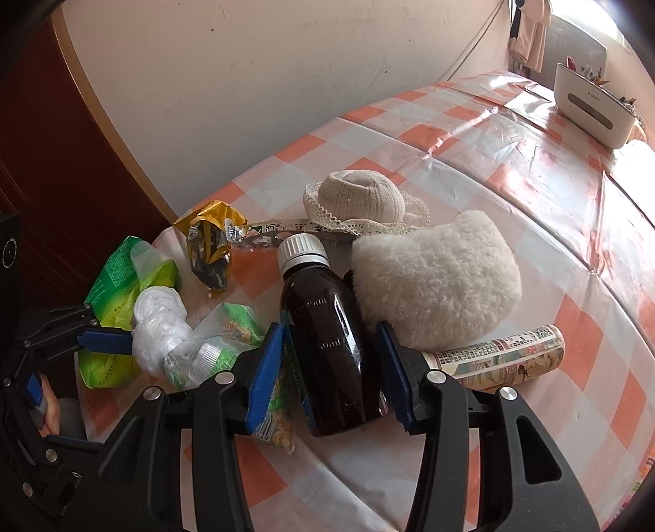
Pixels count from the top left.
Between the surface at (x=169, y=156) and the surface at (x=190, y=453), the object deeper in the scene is the surface at (x=169, y=156).
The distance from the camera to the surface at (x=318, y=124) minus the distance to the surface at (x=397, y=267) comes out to 0.370 meters.
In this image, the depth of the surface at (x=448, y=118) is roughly 0.265 meters.
